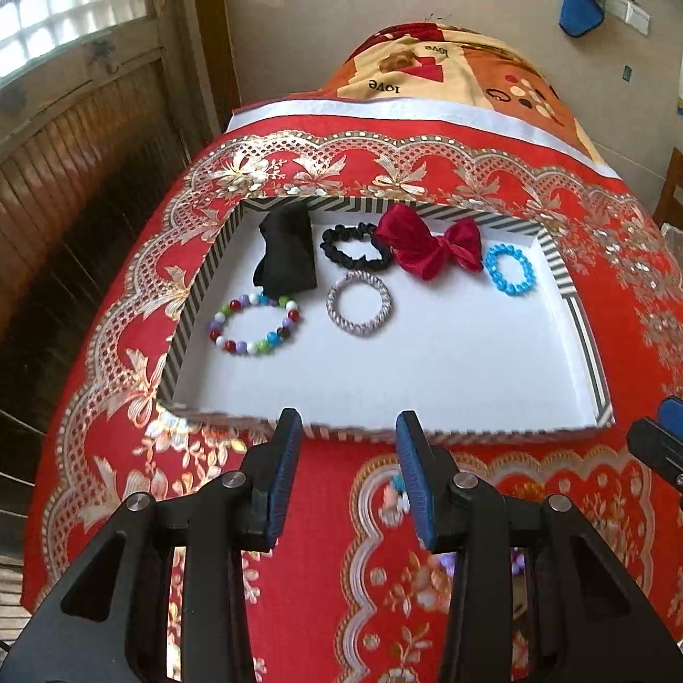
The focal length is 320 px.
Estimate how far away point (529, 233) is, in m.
0.302
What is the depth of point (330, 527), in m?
0.185
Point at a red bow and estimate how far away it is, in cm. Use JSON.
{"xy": [419, 252], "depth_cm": 28.0}
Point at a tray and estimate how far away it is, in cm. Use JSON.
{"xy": [486, 366], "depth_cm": 24.2}
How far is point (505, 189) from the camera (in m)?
0.376
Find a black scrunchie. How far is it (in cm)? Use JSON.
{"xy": [340, 233], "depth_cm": 30.8}
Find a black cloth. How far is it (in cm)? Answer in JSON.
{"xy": [285, 271], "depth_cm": 25.6}
